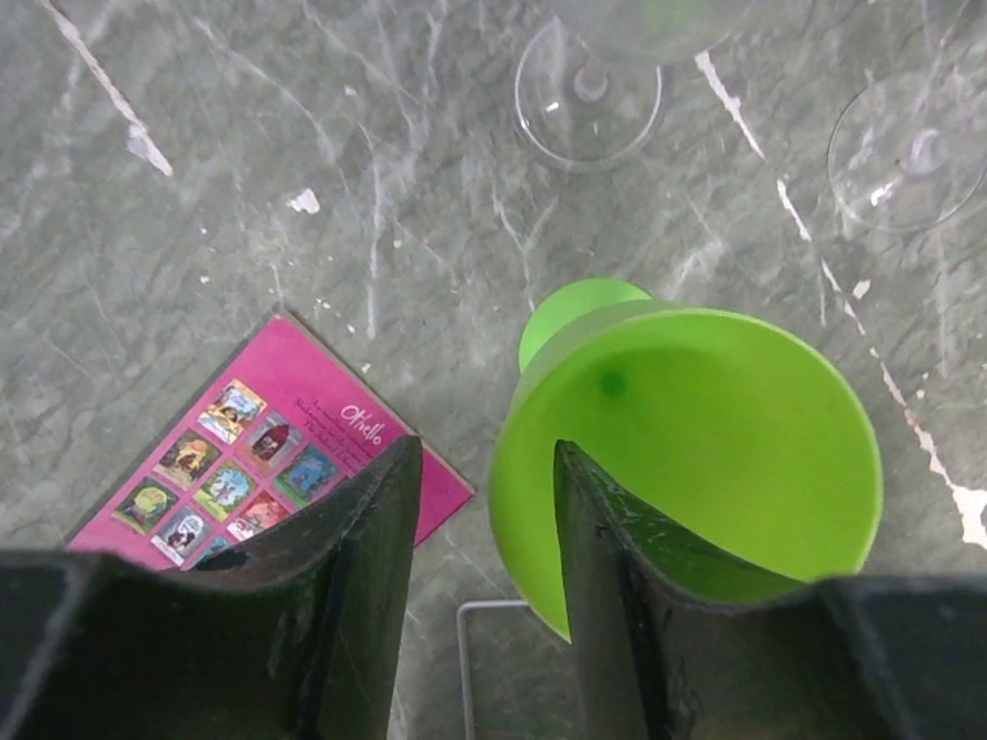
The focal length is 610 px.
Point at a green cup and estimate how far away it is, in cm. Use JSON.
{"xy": [748, 420], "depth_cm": 16.3}
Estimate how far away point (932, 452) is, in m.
0.29
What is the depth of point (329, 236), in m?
0.28
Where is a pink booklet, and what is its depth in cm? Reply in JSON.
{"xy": [286, 424], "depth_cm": 29.9}
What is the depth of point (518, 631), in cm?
32.3
